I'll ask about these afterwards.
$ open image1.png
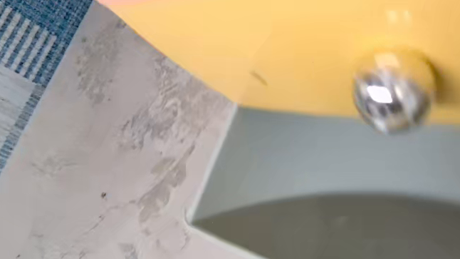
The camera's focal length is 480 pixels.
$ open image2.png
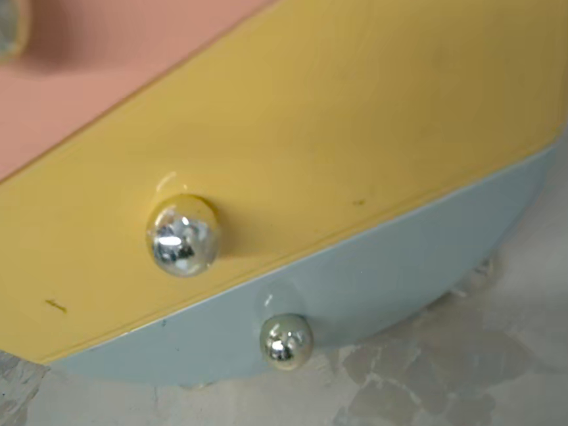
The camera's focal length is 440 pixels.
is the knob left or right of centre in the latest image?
Left
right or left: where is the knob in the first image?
Right
